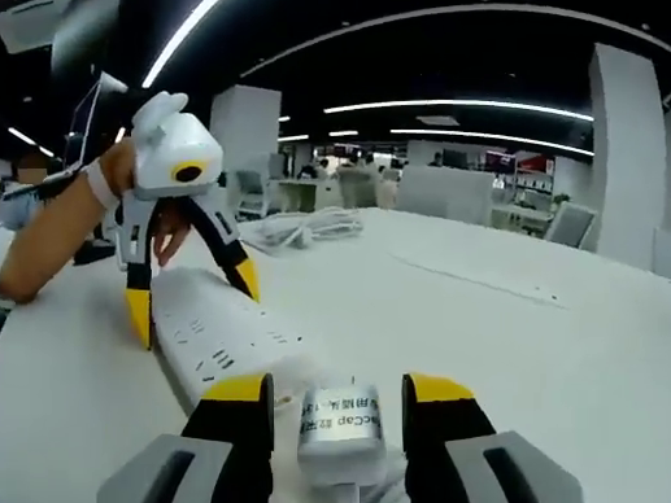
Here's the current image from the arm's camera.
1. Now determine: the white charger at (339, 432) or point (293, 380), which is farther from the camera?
point (293, 380)
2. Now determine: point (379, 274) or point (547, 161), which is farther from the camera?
point (547, 161)
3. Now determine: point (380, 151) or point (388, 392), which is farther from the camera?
point (380, 151)
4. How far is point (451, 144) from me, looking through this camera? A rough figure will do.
4.7 metres
